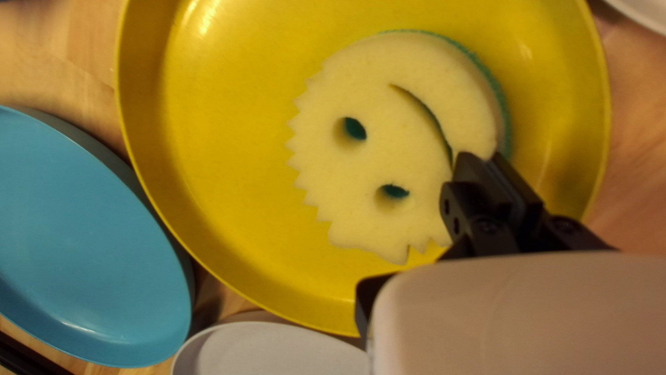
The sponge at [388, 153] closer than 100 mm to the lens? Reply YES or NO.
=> NO
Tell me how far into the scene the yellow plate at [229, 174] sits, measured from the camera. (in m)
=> Somewhere near 0.239 m.
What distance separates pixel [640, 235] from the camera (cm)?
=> Somewhere near 19.6 cm.
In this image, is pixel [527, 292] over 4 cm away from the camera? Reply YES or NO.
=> YES
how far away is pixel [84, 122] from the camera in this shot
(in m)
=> It's about 0.253 m away.
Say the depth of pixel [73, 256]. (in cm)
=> Estimated at 32.0 cm.
